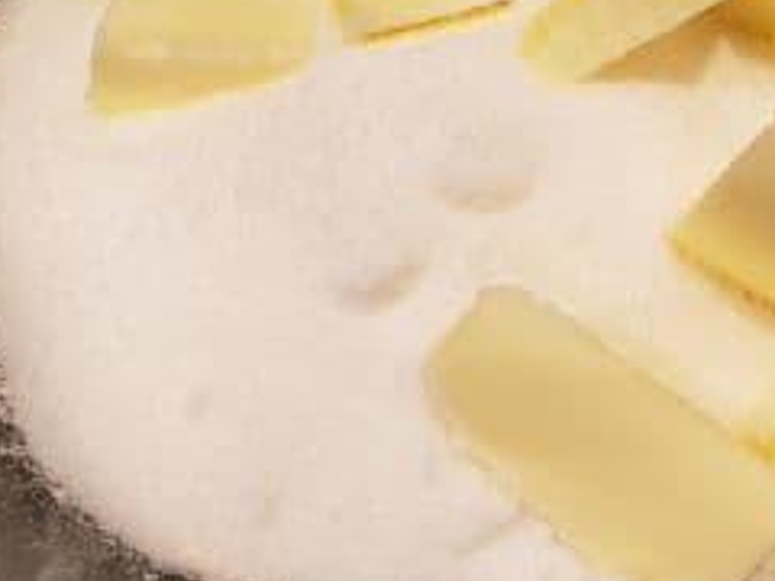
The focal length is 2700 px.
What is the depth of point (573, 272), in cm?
29.6
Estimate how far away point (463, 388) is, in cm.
28.4
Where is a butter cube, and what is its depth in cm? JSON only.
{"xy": [608, 456], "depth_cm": 28.0}
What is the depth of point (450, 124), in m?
0.300
